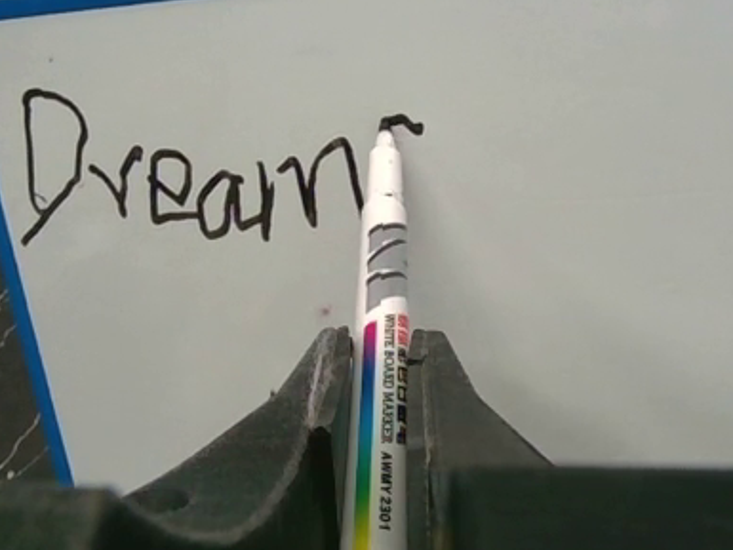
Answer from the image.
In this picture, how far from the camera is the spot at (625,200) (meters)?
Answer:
It's roughly 0.190 m from the lens.
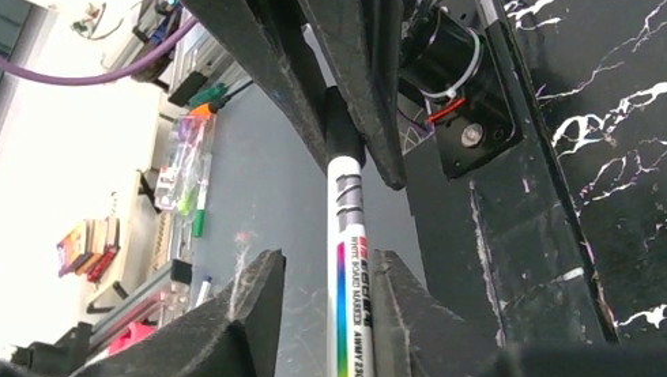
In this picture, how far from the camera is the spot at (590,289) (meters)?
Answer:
It's roughly 0.343 m from the lens.
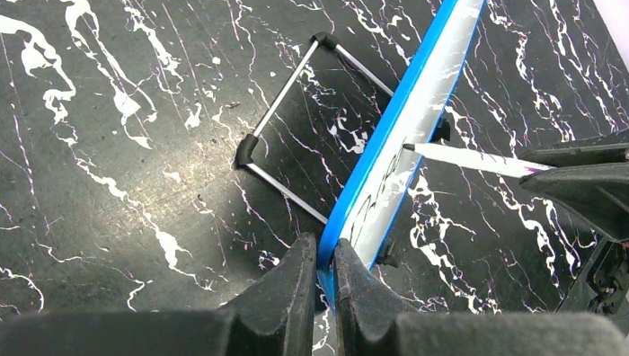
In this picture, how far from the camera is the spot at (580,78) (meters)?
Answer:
It's roughly 0.558 m from the lens.
